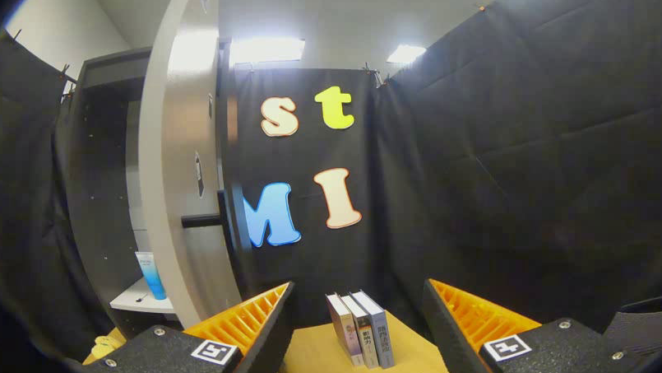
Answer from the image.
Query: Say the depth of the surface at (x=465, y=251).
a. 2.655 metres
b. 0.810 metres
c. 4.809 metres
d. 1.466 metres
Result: b
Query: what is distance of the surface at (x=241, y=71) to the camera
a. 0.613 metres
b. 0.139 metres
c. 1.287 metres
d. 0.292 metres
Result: c
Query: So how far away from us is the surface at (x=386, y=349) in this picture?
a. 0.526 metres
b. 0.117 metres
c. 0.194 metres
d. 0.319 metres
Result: a
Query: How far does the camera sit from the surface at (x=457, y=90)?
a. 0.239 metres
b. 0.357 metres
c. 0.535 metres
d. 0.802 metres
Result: d
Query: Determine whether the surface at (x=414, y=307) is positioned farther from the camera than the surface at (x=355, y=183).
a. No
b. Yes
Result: a
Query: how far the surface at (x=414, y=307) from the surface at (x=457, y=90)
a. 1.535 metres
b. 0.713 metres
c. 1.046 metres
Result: c
